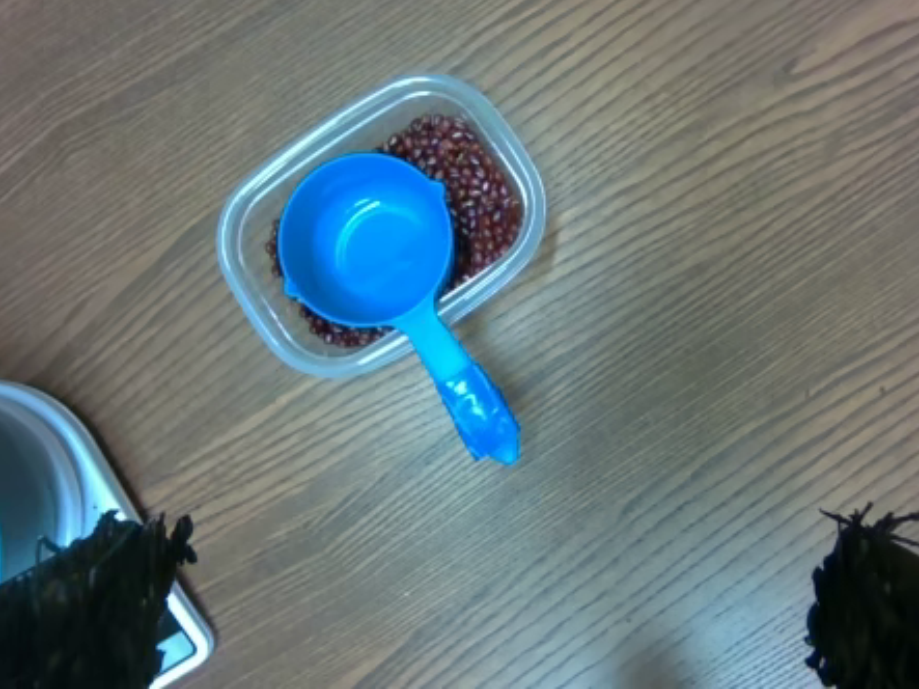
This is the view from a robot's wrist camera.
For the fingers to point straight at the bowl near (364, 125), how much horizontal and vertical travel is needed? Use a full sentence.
The gripper is lined up with the bowl near (364, 125) once it moves 7.4 cm to the left and 1.4 cm up.
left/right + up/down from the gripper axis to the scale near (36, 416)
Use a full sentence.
The alignment correction needed for the scale near (36, 416) in the gripper frame is 27.7 cm to the left and 14.8 cm down.
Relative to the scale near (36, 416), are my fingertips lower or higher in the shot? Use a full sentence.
In the shot, the fingertips appear lower than the scale near (36, 416).
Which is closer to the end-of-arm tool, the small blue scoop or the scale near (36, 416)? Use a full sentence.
Of the two candidates, the small blue scoop and the scale, the one nearest the TCP is the small blue scoop.
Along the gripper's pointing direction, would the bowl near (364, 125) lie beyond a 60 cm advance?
no
